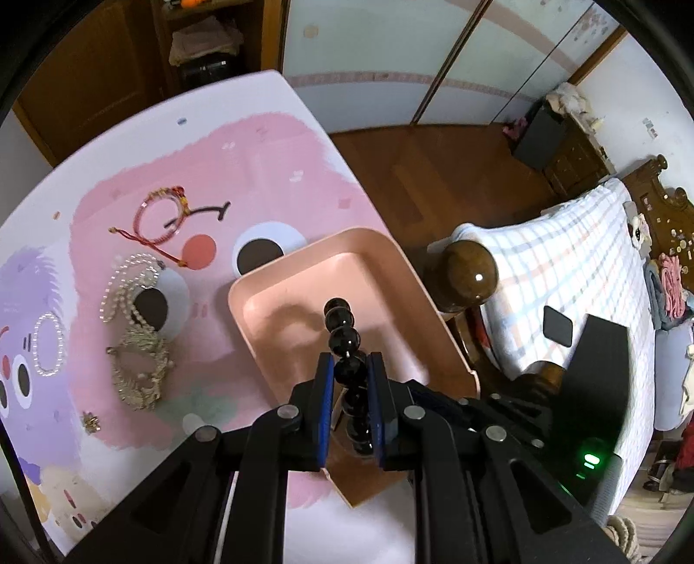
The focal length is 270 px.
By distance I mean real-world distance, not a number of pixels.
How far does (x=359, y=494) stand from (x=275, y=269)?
0.571ft

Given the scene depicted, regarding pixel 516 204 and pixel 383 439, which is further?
pixel 516 204

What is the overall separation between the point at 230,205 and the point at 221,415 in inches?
7.34

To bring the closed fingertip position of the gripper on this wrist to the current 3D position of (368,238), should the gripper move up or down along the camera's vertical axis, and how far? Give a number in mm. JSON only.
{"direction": "up", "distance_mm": 79}

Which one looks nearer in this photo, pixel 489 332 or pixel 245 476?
pixel 245 476

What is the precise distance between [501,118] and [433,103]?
795 millimetres

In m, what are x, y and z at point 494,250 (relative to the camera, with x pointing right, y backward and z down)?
(0.288, -0.453, -0.085)

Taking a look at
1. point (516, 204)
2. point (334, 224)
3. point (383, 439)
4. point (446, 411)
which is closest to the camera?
point (383, 439)

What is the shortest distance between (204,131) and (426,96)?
49.36 inches

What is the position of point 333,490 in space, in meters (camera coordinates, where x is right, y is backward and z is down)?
(-0.010, -0.183, 0.167)

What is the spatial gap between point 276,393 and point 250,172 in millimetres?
211

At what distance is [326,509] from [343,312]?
0.184m

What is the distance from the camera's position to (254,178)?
239 millimetres

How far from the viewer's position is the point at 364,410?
11.8cm

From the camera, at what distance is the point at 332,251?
217 millimetres

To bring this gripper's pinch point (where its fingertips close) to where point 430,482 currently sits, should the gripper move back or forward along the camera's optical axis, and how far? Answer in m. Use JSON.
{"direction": "back", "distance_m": 0.081}

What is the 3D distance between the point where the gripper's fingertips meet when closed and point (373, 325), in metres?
0.097

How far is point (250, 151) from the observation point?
247mm

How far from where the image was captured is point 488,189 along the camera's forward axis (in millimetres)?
1269

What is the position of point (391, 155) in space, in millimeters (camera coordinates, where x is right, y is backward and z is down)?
(223, -1163, -679)

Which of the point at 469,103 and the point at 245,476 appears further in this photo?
the point at 469,103

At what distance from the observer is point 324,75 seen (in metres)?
0.733

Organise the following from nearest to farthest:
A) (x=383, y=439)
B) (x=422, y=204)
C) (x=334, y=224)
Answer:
(x=383, y=439)
(x=334, y=224)
(x=422, y=204)

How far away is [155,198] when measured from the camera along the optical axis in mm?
212

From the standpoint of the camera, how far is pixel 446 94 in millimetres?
1029

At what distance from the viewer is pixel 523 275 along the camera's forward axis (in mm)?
473

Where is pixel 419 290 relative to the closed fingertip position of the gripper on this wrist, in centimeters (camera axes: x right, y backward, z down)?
(5.6, -6.6, -3.8)
